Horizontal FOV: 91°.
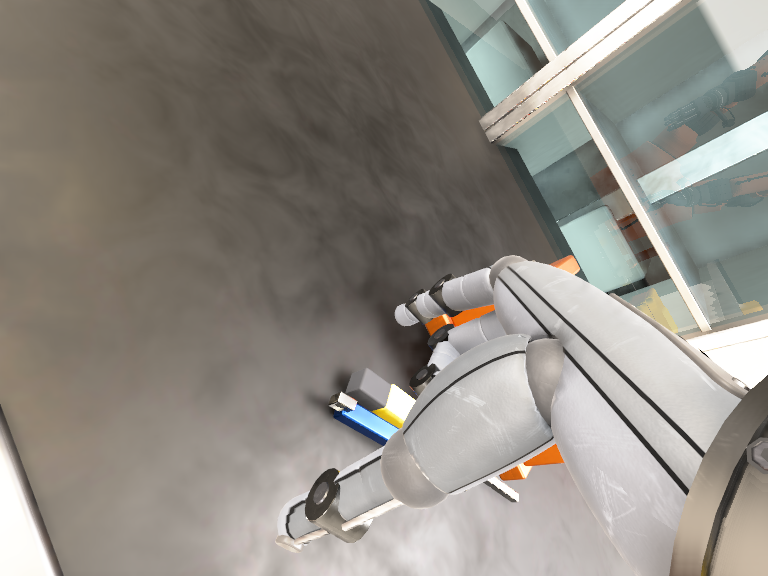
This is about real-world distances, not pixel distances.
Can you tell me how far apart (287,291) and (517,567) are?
327 mm

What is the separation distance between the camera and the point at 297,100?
39.8cm

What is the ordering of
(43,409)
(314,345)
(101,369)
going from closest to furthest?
(43,409) < (101,369) < (314,345)

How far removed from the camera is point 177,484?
19.6cm

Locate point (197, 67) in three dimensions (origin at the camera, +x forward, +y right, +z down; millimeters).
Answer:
(321, -160, -189)

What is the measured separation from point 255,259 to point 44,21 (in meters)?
0.202

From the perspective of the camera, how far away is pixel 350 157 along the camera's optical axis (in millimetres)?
424

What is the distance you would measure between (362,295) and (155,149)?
0.639 ft

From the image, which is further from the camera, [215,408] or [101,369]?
[215,408]

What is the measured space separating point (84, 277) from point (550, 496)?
48.4cm

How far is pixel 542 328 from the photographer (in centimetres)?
8.2

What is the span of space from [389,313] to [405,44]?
57.5cm

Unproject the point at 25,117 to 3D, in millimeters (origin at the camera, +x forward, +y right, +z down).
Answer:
(216, -207, -98)

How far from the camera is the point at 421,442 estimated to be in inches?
3.27

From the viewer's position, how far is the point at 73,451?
0.174 metres

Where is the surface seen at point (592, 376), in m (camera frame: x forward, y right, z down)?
(0.065, 0.036, 0.015)

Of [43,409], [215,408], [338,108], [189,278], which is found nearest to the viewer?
[43,409]

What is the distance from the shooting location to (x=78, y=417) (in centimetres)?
18.0

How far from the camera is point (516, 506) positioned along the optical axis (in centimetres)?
37.9

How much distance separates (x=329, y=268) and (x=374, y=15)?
547 mm

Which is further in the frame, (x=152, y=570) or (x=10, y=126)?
(x=10, y=126)

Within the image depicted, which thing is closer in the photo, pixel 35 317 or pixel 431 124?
pixel 35 317

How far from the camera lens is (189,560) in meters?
0.187
